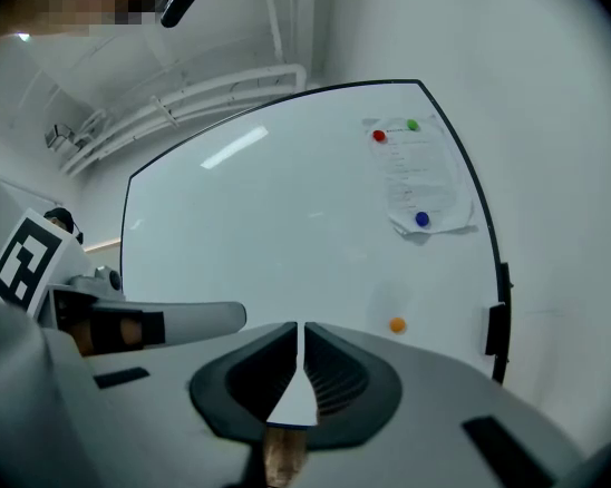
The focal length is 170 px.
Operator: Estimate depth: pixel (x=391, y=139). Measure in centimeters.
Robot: Around 34.1 centimeters.
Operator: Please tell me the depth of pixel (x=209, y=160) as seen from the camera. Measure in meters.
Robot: I'd estimate 0.423 meters.
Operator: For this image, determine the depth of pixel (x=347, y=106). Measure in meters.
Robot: The camera is 0.373 meters from pixel (x=347, y=106).
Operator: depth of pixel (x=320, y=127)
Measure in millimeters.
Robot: 376 millimeters from the camera.
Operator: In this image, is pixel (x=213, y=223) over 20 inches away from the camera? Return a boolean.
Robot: false
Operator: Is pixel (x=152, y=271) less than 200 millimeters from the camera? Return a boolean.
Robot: false
